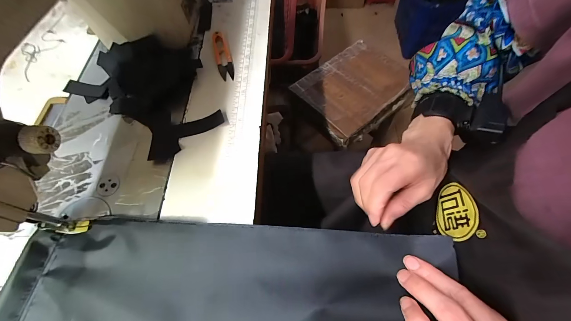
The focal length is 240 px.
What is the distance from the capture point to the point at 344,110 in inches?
25.90

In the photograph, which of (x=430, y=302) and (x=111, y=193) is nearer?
(x=430, y=302)

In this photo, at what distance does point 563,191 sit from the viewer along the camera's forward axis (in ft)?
0.615

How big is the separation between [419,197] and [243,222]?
0.189 metres

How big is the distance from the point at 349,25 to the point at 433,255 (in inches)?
69.41

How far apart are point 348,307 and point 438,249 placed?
0.315ft

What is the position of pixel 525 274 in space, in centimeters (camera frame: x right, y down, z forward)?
(19.7, 9.4, 19.9)

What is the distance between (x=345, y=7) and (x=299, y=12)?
0.808 m

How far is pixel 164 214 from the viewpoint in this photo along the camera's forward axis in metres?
0.280

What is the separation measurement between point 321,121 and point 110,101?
48.5 centimetres

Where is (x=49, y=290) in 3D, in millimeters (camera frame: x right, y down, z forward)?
(-237, 131, 245)

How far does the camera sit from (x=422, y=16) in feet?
3.575

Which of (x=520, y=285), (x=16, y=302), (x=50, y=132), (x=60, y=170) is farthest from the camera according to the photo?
(x=60, y=170)

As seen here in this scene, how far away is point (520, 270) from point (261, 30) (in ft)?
1.492

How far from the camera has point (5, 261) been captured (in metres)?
0.259

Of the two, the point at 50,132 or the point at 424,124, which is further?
the point at 424,124

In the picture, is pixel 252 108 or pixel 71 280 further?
pixel 252 108

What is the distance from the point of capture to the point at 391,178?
0.230 meters

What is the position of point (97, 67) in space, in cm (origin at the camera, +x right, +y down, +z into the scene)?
(-29.6, -14.8, 38.5)

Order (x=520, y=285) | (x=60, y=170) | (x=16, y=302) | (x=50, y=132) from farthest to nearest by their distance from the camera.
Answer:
1. (x=60, y=170)
2. (x=16, y=302)
3. (x=520, y=285)
4. (x=50, y=132)

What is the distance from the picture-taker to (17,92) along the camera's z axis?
359mm

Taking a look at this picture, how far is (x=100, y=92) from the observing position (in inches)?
14.28

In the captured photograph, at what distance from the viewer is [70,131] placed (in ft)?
1.093
